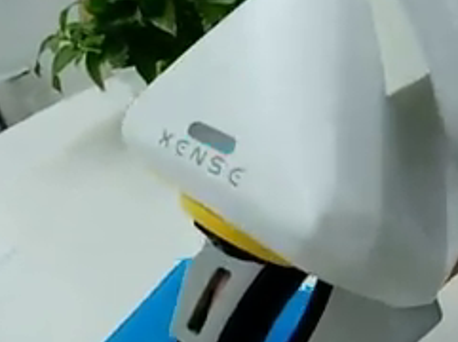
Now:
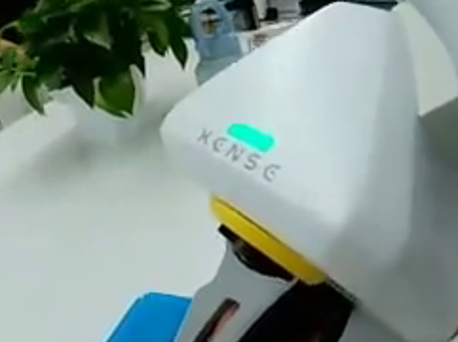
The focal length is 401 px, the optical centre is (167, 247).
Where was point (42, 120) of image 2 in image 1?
[101, 96]
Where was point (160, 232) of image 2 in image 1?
hidden
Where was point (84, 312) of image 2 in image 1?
[127, 273]
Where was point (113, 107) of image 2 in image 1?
hidden
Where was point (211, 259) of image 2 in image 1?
hidden
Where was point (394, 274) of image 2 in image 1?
moved
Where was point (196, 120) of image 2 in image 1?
moved
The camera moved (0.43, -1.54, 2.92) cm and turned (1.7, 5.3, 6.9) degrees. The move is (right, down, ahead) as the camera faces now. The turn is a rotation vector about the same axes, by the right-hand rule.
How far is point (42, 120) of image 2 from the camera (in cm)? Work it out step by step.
Match in image 1: (101, 96)
Lens distortion: too large to triangulate
Estimated depth ≈ 99.4 cm
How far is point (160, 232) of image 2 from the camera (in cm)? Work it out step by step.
Match in image 1: hidden, so can't triangulate
Estimated depth ≈ 42.7 cm
